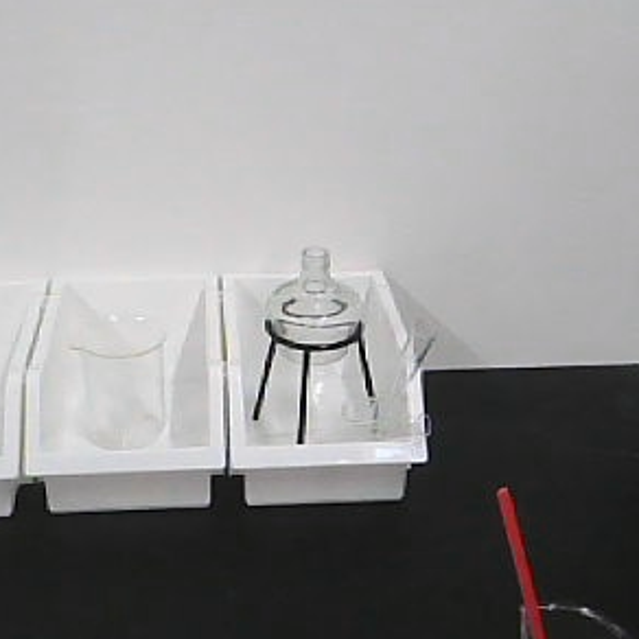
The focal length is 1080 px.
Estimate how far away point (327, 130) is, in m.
0.969
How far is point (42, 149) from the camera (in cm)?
95.4
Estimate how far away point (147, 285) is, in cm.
101.1
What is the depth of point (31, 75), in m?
0.928
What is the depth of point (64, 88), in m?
0.937
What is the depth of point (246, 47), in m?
0.936
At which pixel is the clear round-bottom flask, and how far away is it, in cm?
(311, 320), 89.8 cm
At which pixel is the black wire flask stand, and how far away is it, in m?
(303, 377), 1.038 m
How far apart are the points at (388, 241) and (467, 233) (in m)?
0.074
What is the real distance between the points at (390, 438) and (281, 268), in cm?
24.5
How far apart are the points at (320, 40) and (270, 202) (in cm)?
15.4
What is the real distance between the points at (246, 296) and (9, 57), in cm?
29.9
